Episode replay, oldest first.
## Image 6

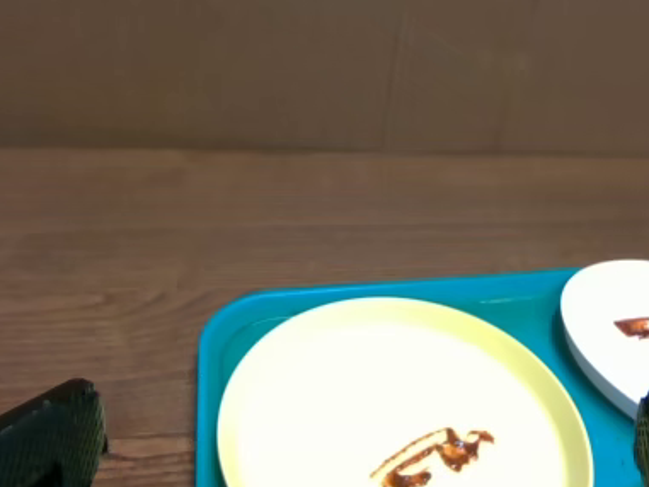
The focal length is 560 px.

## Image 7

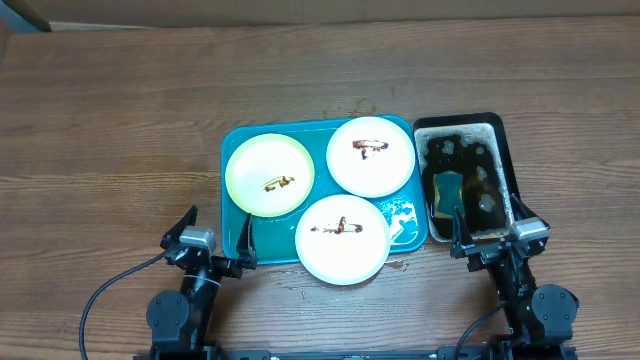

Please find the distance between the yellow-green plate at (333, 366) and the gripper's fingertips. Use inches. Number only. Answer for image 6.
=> 9.3
